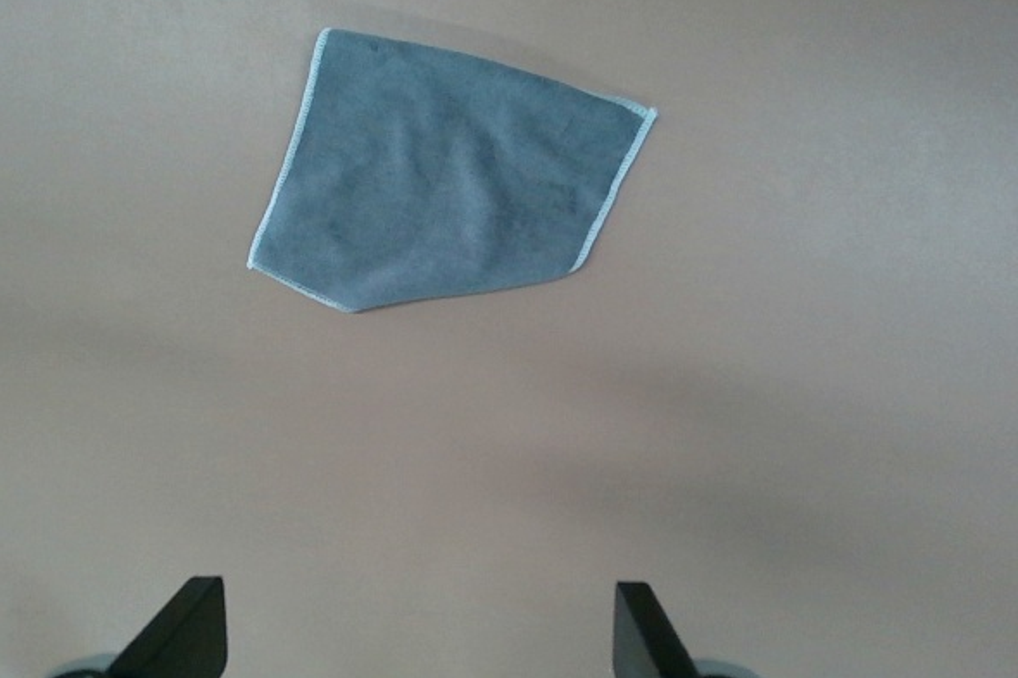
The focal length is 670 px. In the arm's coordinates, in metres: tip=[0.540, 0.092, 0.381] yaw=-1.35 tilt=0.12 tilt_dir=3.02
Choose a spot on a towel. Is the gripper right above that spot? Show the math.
Towel: pixel (444, 173)
Where the gripper would land: (471, 318)
Gap right in the picture ≈ -0.020 m
Gap up in the picture ≈ 0.112 m
Picture right, in the arm's axes = (cos(yaw), sin(yaw)) = (cos(-1.35), sin(-1.35)) = (0.219, -0.976)
Picture up, in the arm's axes = (-sin(yaw), cos(yaw)) = (0.976, 0.219)
Move = gap right * picture right + gap up * picture up = -0.020 * (0.219, -0.976) + 0.112 * (0.976, 0.219) = (0.105, 0.044) m
Goal = tip + move = (0.540, 0.092) + (0.105, 0.044) = (0.645, 0.136) m
Length of the move = sqrt(0.105^2 + 0.044^2) = 0.114 m
Lined up (within 0.02 m)? 0.114 >= 0.02, so no
